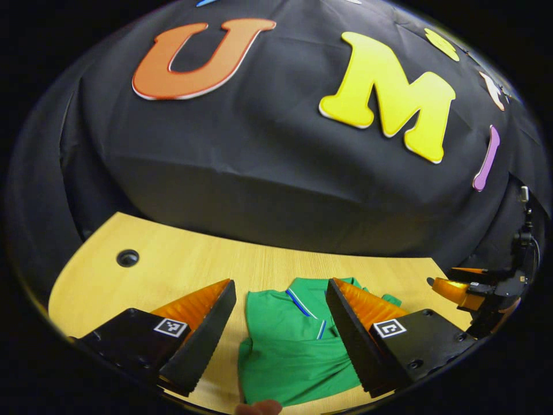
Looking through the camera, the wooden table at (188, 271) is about 29.4 cm away.
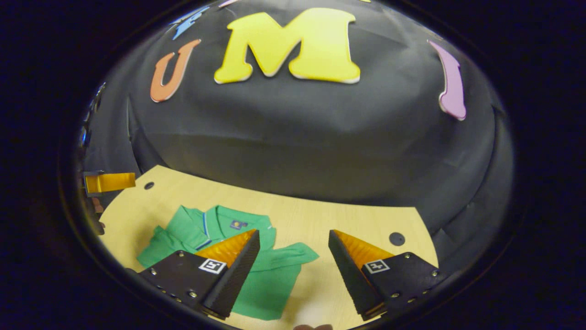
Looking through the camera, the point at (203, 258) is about 6.5 cm away.
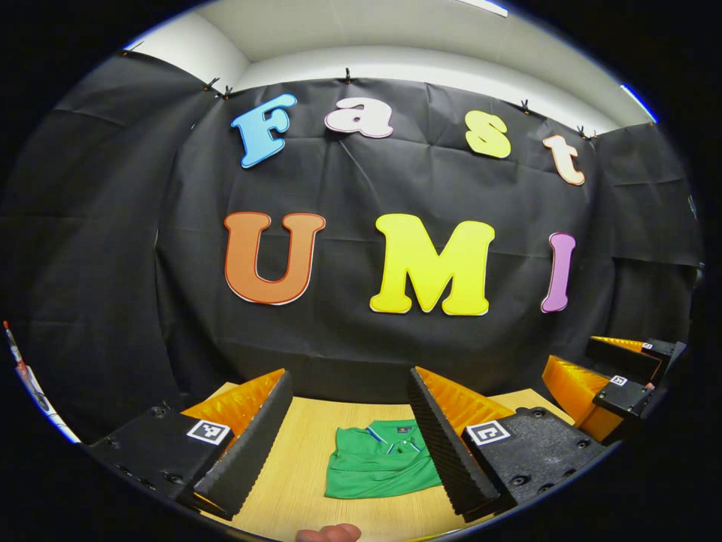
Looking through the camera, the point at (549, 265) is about 59.4 cm away.
